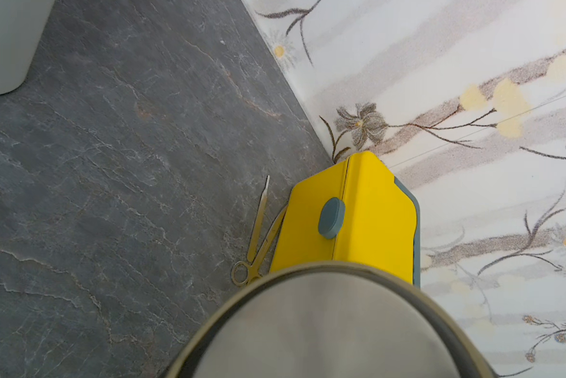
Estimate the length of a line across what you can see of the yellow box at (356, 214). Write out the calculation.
True span ≈ 18.8 cm
Opposite edges: (287, 208), (419, 221)
Span in pixels = sqrt((419 - 287)^2 + (221 - 208)^2) = 133 px
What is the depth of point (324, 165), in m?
0.577
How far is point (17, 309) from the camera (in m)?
0.245
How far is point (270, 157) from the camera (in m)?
0.482
